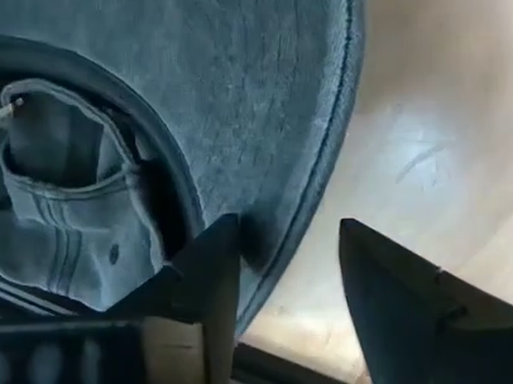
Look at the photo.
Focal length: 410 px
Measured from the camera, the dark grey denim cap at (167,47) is 0.127 m away.
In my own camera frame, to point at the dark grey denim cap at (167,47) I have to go up.
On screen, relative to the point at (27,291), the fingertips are higher.
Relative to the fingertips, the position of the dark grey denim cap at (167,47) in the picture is higher.
